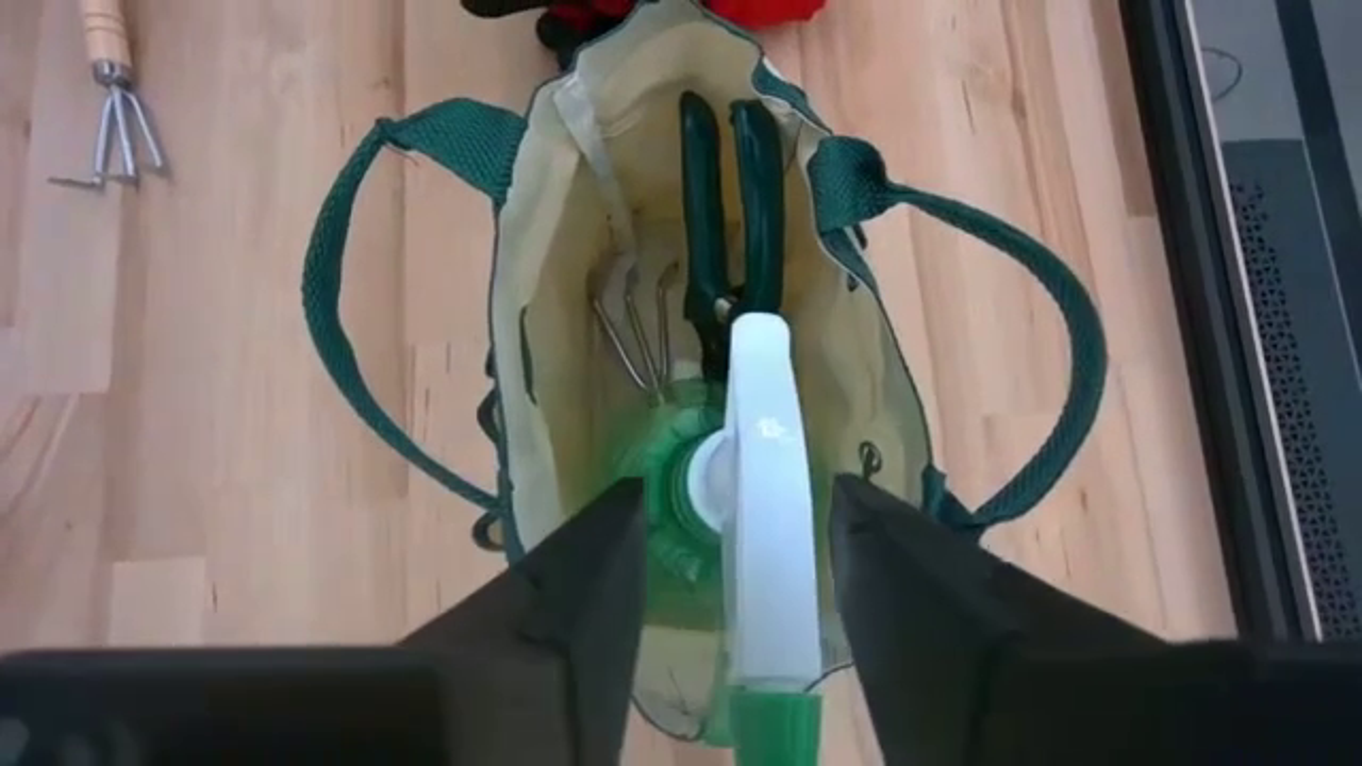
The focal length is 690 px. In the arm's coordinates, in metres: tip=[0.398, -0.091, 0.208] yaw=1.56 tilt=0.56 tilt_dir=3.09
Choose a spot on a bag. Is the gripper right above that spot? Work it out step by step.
Bag: at (611, 103)
Going straight down, the gripper lands at: (688, 519)
Offset right in the image ≈ -0.029 m
Offset up in the image ≈ 0.127 m
Image right, in the arm's axes = (cos(yaw), sin(yaw)) = (cos(1.56), sin(1.56)) = (0.011, 1.000)
Image up, in the arm's axes = (-sin(yaw), cos(yaw)) = (-1.000, 0.011)
Move = offset right × image right + offset up × image up = -0.029 × (0.011, 1.000) + 0.127 × (-1.000, 0.011) = (-0.127, -0.028) m
Goal = tip + move = (0.398, -0.091) + (-0.127, -0.028) = (0.271, -0.119) m
Length of the move = √((-0.127)² + (-0.028)²) = 0.130 m
Lined up (within 0.02 m)? 0.130 ≥ 0.02, so no
